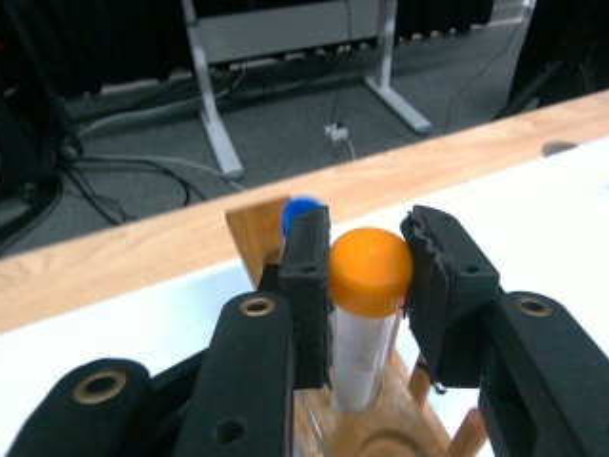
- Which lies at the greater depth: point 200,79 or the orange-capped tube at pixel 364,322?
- point 200,79
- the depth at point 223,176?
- about 1.40 m
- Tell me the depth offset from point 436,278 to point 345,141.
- about 1.46 m
